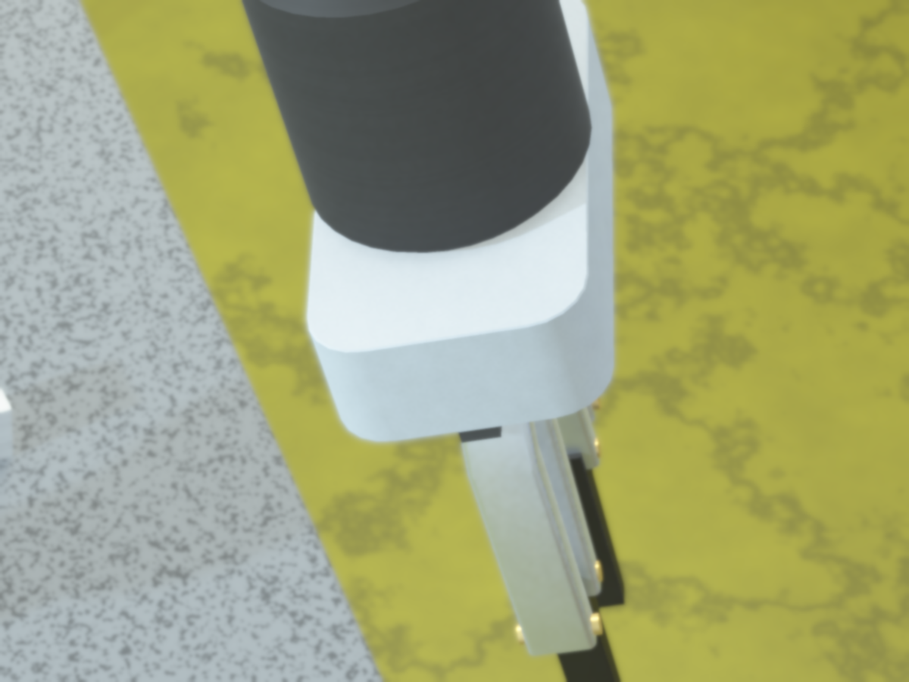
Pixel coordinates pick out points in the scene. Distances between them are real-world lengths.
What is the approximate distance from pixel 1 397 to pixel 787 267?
1.259 m

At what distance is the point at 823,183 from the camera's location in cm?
258.0

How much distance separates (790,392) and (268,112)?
1.370 ft

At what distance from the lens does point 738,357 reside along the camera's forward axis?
8.053ft

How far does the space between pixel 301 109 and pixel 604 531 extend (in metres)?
0.170

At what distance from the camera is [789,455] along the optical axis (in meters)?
2.394

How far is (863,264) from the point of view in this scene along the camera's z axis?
2.523 metres

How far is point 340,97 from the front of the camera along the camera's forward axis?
28.77 inches

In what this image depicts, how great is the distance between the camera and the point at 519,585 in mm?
808

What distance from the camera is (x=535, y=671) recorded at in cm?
225.5

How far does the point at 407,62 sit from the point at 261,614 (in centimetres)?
57.9

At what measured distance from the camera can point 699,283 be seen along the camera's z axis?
2.503 m

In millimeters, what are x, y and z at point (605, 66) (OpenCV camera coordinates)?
(103, -187, 2655)

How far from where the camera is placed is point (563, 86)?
75.1cm

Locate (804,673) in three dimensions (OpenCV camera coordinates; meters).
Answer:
(0.204, 0.193, 2.265)

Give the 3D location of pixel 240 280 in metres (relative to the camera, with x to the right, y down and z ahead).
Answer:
(-0.137, -0.038, 2.481)

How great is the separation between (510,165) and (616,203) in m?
1.811

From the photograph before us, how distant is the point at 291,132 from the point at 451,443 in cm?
163.5
